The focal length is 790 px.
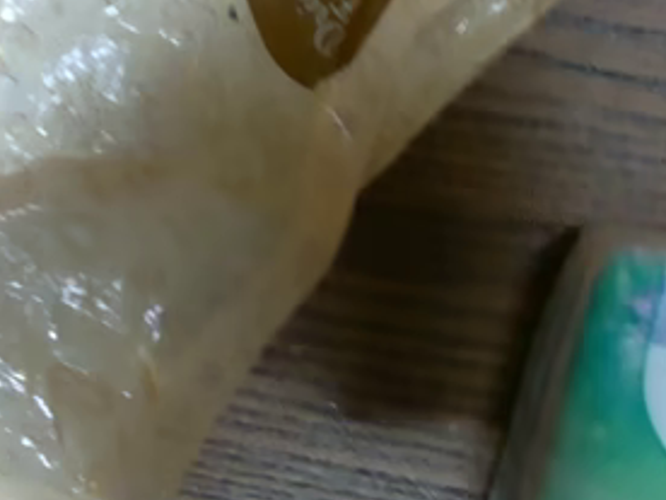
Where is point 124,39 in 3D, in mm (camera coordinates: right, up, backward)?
(-23, 23, -88)

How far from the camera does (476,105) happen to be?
0.363ft

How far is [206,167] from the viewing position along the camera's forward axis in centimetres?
9.1

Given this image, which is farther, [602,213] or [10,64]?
[602,213]

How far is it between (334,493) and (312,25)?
0.071m

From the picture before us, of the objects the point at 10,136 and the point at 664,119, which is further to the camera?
the point at 664,119

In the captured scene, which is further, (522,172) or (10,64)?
(522,172)

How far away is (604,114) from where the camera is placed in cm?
10.8

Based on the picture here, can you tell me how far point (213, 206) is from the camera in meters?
0.092

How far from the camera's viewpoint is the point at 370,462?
0.121 m

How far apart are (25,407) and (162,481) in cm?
2.0

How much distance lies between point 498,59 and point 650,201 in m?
0.029

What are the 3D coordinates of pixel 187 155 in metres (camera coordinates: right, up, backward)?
(-0.016, 0.010, -0.090)

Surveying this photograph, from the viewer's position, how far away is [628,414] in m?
0.087

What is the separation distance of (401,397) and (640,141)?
0.050 m

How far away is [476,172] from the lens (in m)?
0.112

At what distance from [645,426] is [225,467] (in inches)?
2.65

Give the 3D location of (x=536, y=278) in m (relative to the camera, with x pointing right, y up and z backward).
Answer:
(0.030, -0.004, -0.113)

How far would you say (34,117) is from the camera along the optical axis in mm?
87

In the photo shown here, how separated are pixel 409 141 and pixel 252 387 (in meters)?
0.045

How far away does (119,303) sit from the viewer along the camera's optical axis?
0.303ft
